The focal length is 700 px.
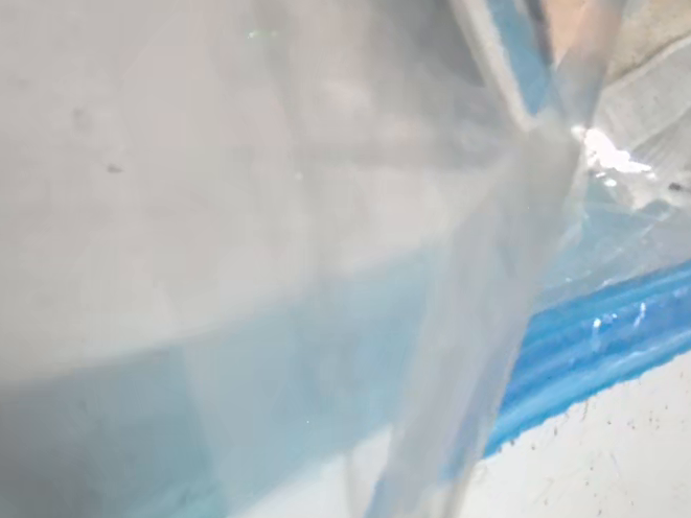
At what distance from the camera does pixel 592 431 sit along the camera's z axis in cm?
22.8

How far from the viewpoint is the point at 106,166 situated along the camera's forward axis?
0.350 feet

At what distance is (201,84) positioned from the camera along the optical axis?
0.387 feet

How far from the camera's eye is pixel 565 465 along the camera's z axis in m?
0.216

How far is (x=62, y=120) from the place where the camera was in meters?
0.102

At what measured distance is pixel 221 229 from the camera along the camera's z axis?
0.122 meters

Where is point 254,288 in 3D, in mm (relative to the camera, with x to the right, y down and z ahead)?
(-17, 5, 127)

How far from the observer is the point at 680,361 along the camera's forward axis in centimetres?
27.7

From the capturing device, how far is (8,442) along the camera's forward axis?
0.323 ft

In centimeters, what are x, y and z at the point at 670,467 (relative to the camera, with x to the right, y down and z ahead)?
(12.2, 7.4, 27.3)

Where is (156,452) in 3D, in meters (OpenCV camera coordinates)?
(-0.032, 0.030, 0.116)

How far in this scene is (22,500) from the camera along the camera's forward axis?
0.101 metres
